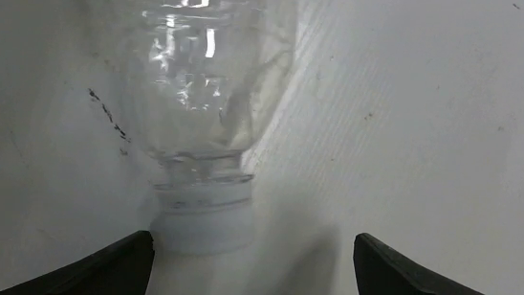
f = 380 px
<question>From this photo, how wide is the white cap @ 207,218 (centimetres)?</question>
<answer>3.8 centimetres</answer>
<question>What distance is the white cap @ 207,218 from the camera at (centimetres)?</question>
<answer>15.5 centimetres</answer>
